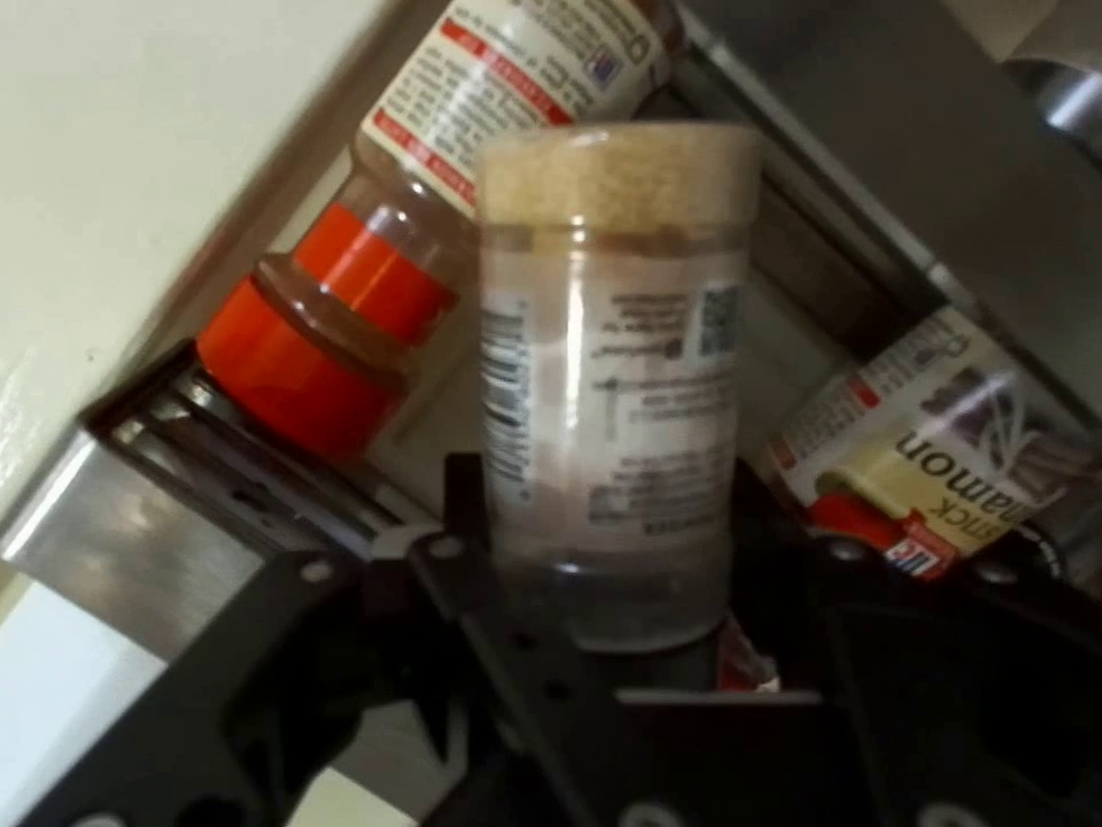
From this photo, how wide is the spice bottle @ [617, 202], in millimeters?
39 millimeters
The spice bottle @ [617, 202]: how long, in millimeters?
80 millimeters
How far away does the spice bottle @ [617, 202] sit from the point where this was shot, in millimeters?
117 millimeters
